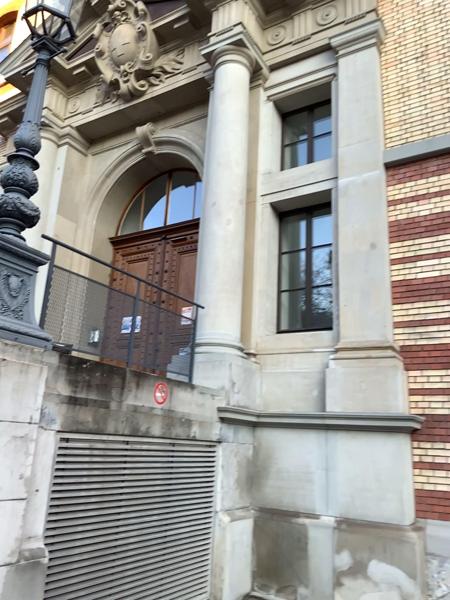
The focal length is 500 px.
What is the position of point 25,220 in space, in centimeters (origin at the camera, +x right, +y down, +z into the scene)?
(-152, -56, 381)

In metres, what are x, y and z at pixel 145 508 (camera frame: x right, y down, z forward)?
(-0.67, 1.84, 4.25)

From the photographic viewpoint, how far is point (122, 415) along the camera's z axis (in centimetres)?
413

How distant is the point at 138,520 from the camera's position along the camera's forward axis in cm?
416

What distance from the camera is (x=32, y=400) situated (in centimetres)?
330

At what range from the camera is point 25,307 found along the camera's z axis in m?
3.63

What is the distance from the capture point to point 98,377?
12.8 ft

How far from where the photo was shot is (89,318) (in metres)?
4.58

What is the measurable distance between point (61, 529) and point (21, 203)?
241 cm

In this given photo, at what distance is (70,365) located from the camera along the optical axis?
3674mm

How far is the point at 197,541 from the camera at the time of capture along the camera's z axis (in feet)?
15.9

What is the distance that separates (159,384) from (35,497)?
1500mm

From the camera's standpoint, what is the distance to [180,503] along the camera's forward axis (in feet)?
15.3

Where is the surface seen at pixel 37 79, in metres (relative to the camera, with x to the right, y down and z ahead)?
(-1.57, -1.80, 4.18)
